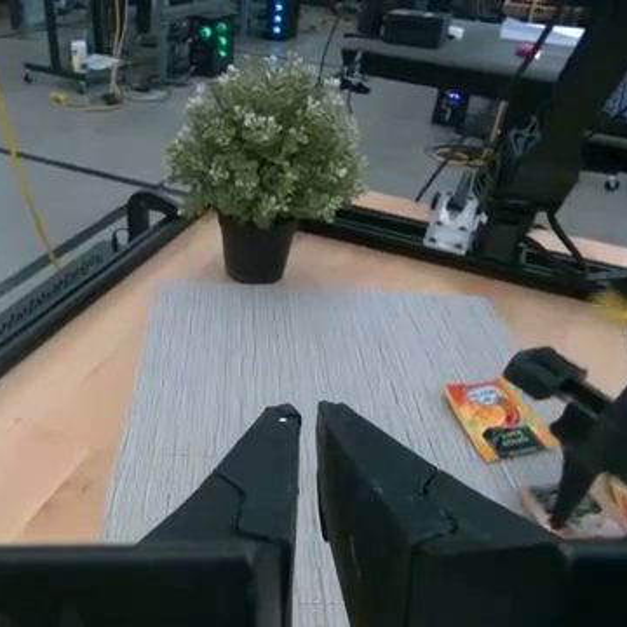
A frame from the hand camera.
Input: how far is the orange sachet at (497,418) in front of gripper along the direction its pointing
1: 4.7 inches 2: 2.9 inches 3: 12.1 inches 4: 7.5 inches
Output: 3
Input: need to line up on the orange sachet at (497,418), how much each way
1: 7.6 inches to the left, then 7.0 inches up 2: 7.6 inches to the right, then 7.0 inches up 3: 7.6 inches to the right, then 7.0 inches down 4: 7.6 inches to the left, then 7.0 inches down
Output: 3
